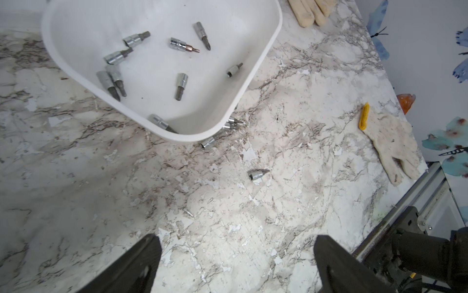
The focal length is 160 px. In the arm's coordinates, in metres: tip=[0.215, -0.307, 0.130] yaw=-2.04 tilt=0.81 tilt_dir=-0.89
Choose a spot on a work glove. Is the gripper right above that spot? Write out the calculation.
Work glove: pixel (390, 142)
Going straight down, the gripper lands at: (198, 217)
Offset right in the picture ~ 0.419 m
Offset up in the picture ~ 0.131 m
Picture right, in the arm's axes = (cos(yaw), sin(yaw)) = (cos(-2.04), sin(-2.04)) = (-0.452, -0.892)
Picture up, in the arm's axes = (-sin(yaw), cos(yaw)) = (0.892, -0.452)
Move = offset right * picture right + offset up * picture up = 0.419 * (-0.452, -0.892) + 0.131 * (0.892, -0.452) = (-0.073, -0.433) m
New position = tip + move = (0.215, -0.307) + (-0.073, -0.433) = (0.142, -0.740) m
Distance to move = sqrt((-0.073)**2 + (-0.433)**2) = 0.439 m
Lined up (within 0.02 m)? 0.439 >= 0.02, so no
